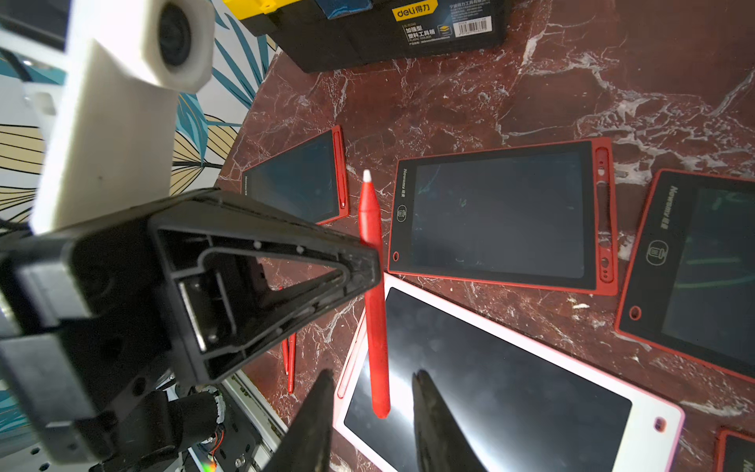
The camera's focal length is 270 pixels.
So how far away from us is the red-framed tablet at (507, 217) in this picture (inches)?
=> Approx. 11 inches.
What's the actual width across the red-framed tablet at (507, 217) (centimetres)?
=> Approx. 14 centimetres.
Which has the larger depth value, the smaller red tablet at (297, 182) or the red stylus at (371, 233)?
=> The smaller red tablet.
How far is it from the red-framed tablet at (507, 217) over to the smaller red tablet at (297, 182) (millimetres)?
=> Approx. 314 millimetres.
